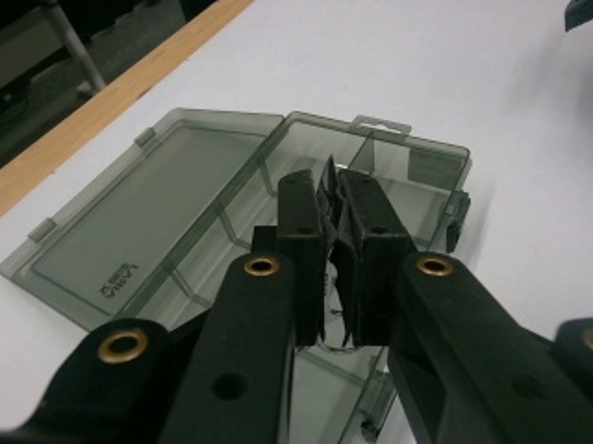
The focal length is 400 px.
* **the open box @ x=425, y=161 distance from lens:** 27 centimetres
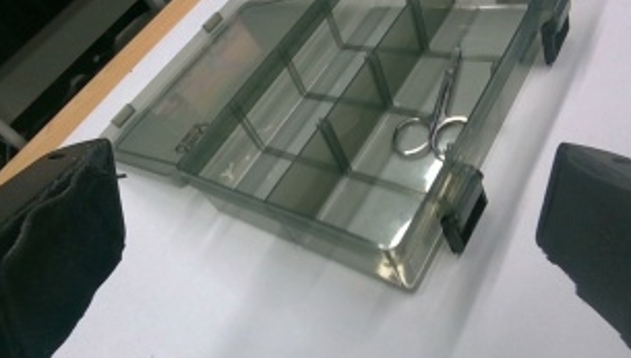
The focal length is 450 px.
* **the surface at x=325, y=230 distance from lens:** 17 centimetres
